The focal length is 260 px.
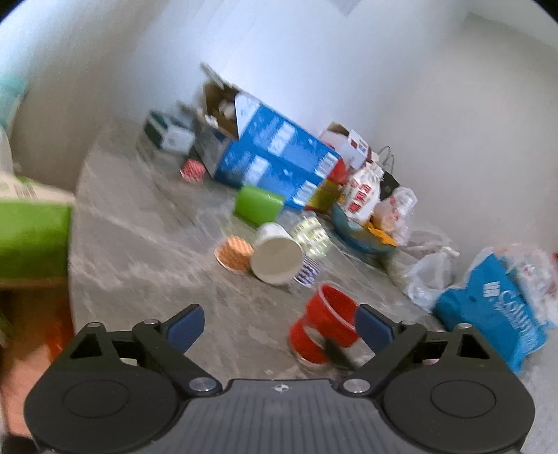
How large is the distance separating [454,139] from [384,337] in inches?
47.77

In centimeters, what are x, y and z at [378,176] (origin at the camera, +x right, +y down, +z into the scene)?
(29.8, -21.3, 71.7)

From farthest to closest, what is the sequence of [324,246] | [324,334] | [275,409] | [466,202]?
[466,202] → [324,246] → [324,334] → [275,409]

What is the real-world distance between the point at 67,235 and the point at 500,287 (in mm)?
1024

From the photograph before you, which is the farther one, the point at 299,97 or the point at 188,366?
the point at 299,97

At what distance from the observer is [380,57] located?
0.80 metres

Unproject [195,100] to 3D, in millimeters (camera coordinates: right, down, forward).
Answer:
(-240, -425, 636)

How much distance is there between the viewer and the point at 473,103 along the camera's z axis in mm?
820

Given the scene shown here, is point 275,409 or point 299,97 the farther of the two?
point 299,97

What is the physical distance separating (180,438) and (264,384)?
0.089 feet

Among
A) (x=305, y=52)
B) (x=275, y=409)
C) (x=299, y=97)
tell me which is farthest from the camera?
(x=299, y=97)

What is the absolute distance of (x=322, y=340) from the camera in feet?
0.79

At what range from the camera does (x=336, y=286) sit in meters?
0.47

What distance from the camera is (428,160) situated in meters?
1.00

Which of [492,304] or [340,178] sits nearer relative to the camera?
[492,304]

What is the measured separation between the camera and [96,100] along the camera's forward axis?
474 millimetres

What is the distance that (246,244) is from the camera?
1.112 feet

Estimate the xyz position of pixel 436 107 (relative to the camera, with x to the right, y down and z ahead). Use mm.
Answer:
(771, -685, 958)

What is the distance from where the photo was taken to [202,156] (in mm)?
624

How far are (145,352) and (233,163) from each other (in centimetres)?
54.0

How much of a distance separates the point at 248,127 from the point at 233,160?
82 millimetres

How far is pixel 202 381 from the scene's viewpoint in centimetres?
6.1

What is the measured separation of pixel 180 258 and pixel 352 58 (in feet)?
3.11
